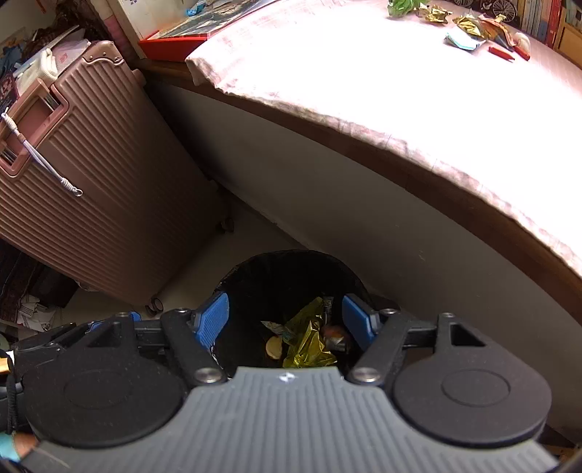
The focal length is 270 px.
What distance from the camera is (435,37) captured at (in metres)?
0.284

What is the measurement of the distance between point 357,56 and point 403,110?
11.7 cm

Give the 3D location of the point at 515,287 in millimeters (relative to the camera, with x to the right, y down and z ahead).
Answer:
(285, 70, 246)

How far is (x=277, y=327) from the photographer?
0.556 meters

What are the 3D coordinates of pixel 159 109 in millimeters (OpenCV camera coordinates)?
(-321, -305, 577)

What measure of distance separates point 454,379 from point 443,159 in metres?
0.193

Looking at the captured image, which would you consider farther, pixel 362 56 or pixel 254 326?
pixel 254 326

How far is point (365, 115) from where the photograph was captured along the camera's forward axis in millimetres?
228

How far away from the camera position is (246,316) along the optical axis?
0.538m

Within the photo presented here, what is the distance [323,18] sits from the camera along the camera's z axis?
1.156 feet

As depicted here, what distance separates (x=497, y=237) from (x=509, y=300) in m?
0.169

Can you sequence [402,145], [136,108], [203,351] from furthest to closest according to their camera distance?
[136,108]
[402,145]
[203,351]

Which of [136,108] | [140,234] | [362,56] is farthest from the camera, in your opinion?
[140,234]

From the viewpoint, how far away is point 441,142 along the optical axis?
0.652 ft

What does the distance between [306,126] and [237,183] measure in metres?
0.599

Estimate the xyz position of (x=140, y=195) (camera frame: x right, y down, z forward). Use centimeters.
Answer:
(-37.6, -9.3, 62.1)

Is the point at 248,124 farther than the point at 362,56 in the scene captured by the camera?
Yes

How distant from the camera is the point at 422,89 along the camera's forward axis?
0.233m

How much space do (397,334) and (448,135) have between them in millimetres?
202

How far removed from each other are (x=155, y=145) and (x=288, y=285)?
17.83 inches

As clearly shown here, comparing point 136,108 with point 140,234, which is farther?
point 140,234

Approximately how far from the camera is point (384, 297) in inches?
26.88

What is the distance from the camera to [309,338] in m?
0.503
